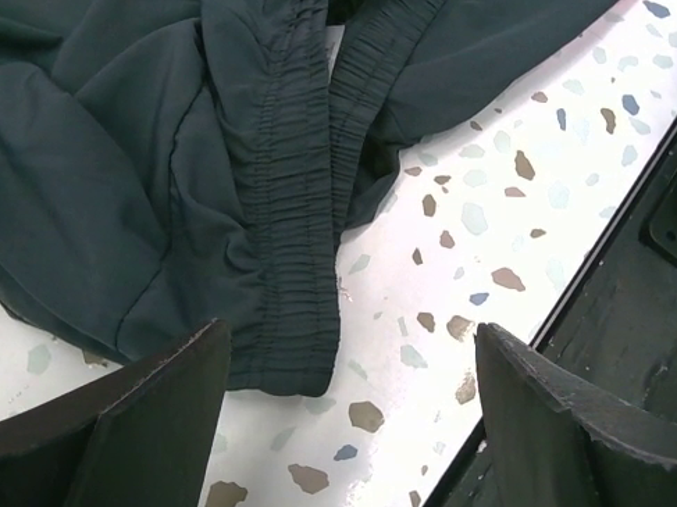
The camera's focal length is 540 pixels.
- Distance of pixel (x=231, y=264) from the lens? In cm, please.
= 24.6
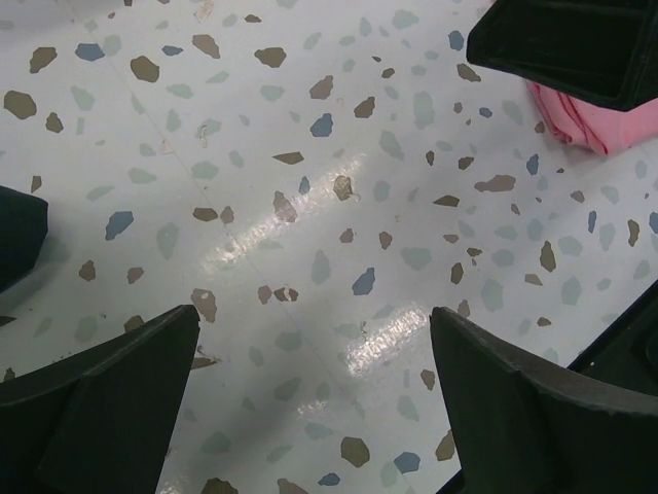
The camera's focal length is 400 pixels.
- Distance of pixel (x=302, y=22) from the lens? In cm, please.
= 26.6
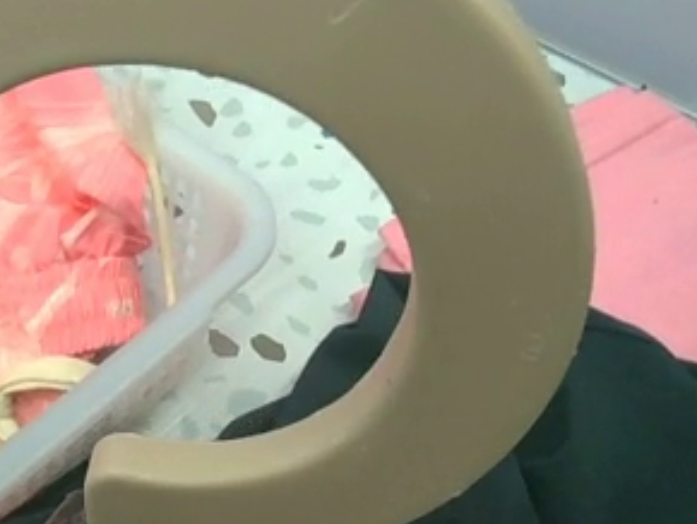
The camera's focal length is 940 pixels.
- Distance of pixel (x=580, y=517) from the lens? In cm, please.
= 36.8
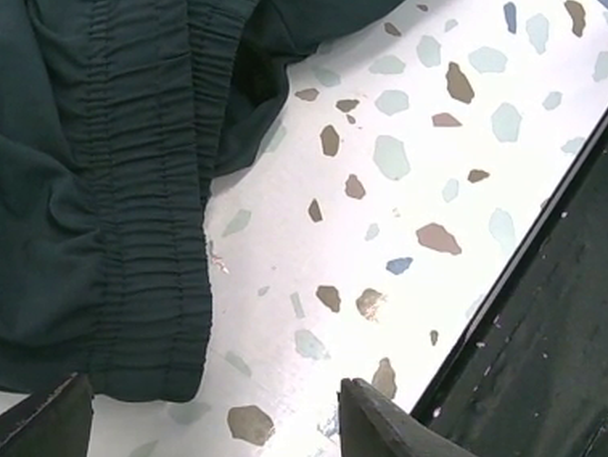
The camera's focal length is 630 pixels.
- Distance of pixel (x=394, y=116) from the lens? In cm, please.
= 28.6
